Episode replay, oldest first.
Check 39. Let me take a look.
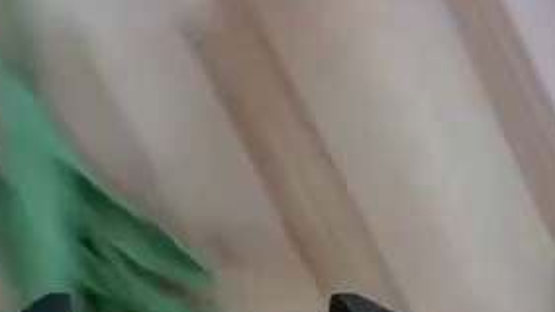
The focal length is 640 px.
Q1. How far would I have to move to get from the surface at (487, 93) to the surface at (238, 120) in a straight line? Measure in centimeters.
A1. 8.4 centimetres

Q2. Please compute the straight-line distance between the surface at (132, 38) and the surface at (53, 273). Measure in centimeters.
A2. 8.3 centimetres

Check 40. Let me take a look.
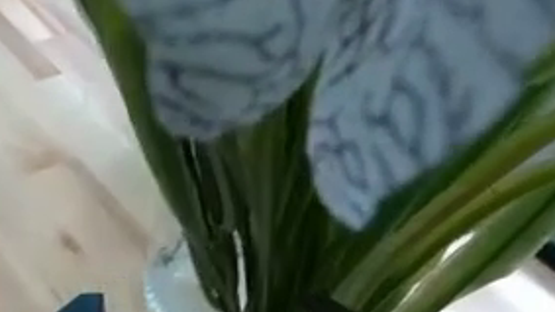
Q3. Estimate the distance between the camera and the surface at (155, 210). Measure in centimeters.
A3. 42.5 centimetres

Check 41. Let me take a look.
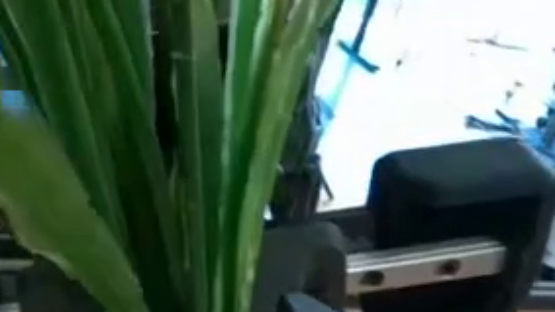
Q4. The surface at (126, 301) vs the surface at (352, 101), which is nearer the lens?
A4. The surface at (126, 301)

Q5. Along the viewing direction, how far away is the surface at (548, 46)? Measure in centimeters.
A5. 414.3 centimetres

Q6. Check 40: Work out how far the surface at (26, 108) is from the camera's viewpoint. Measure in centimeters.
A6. 47.0 centimetres

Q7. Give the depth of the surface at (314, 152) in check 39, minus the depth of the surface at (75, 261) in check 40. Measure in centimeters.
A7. -14.9 centimetres

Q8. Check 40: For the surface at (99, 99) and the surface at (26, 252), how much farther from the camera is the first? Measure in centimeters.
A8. 13.2 centimetres

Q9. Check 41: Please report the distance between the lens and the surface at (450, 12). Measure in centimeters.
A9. 456.3 centimetres

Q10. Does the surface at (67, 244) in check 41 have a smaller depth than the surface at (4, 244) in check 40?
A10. Yes

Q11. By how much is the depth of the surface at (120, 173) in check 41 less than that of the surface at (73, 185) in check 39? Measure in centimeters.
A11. 9.1 centimetres

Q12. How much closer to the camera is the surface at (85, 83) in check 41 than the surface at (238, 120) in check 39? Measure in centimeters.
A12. 11.6 centimetres

